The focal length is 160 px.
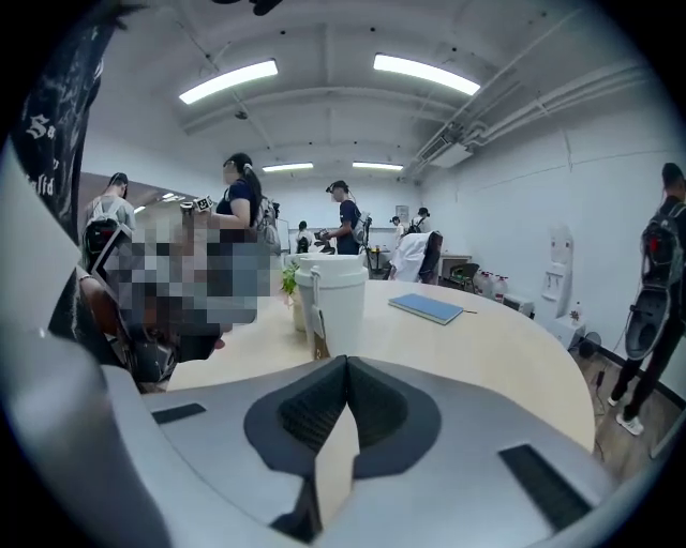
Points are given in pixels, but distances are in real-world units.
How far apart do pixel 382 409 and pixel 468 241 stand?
4060 mm

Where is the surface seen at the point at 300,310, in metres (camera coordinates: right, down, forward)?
(-0.109, 0.083, 0.374)

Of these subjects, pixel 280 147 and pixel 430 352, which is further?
pixel 280 147

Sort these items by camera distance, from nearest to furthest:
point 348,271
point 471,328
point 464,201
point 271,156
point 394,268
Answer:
point 348,271 < point 471,328 < point 394,268 < point 464,201 < point 271,156

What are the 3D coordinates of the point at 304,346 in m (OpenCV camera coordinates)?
(-0.090, 0.153, 0.333)

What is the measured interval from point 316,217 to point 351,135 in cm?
250.4

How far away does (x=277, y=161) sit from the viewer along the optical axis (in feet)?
12.68

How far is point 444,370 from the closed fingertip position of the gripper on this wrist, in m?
0.25

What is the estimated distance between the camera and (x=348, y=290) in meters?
0.17

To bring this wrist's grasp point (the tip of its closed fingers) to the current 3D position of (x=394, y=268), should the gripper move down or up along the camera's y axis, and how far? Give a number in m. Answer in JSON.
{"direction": "up", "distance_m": 0.119}

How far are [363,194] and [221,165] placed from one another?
4.21 metres

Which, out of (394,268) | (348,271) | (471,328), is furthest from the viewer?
(394,268)

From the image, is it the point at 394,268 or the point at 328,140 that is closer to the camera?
the point at 394,268

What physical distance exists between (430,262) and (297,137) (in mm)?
4094

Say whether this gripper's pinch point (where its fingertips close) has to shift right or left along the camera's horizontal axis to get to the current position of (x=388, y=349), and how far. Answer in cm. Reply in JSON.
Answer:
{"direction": "right", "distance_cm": 9.5}

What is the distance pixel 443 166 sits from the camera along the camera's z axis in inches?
123.36

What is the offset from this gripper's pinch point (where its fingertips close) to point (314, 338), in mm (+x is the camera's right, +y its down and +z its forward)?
(-32, 25, 85)

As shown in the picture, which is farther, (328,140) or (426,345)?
(328,140)

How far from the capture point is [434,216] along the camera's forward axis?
431.6cm

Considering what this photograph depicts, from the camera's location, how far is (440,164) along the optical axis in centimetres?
305.9

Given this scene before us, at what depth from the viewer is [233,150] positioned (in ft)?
9.83

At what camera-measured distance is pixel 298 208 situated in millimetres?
4707

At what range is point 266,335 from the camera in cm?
36.8

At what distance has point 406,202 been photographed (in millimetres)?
4922

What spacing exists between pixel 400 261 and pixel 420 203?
16.064 ft

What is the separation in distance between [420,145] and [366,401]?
4.89m

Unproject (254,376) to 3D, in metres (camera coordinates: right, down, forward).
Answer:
(-0.161, 0.176, 0.236)
